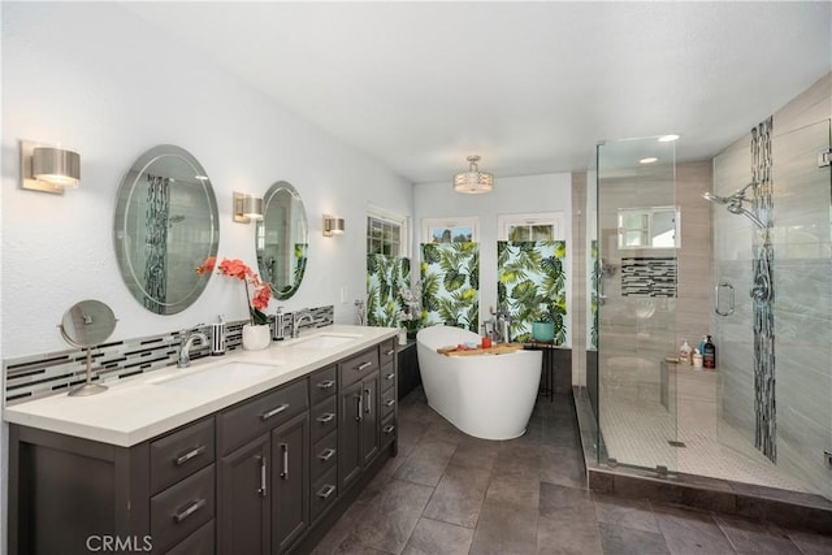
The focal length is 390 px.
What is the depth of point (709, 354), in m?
3.654
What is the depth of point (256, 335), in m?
2.207
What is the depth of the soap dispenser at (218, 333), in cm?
201.8
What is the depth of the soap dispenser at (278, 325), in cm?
244.0
